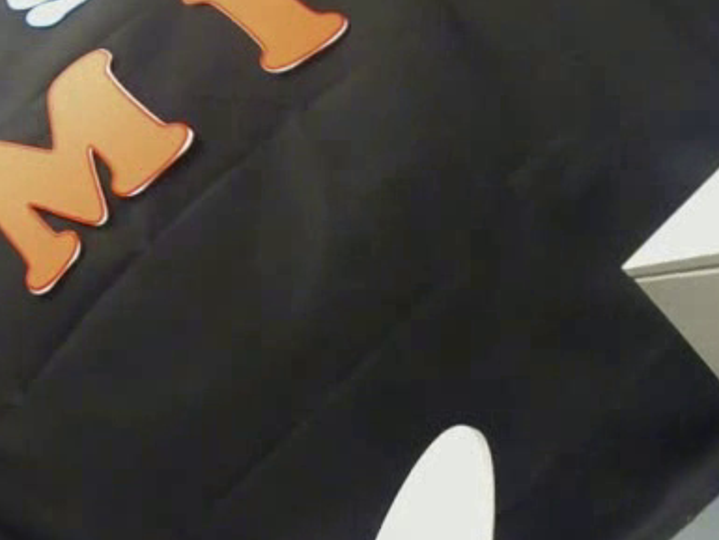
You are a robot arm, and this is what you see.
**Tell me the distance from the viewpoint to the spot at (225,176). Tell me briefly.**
Measured from the camera, the spot at (225,176) is 1.05 m away.

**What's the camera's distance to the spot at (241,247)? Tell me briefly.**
The spot at (241,247) appears at a camera distance of 1.04 m.

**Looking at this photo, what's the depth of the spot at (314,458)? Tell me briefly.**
In this image, the depth of the spot at (314,458) is roughly 1.05 m.

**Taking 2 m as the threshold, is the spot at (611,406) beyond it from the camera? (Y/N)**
N

